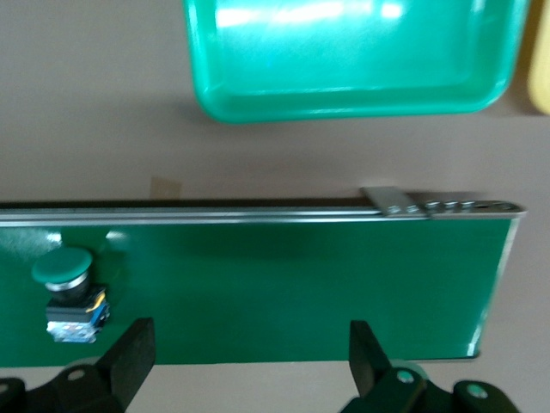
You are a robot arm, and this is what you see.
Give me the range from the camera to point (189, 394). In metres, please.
That's 0.434 metres.

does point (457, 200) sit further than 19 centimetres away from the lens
Yes.

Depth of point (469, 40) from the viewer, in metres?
It's roughly 0.272 metres from the lens.

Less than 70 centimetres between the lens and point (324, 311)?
Yes.

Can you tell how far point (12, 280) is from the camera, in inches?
Somewhere near 10.9 inches.

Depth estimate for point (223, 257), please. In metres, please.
The depth is 0.272 metres.

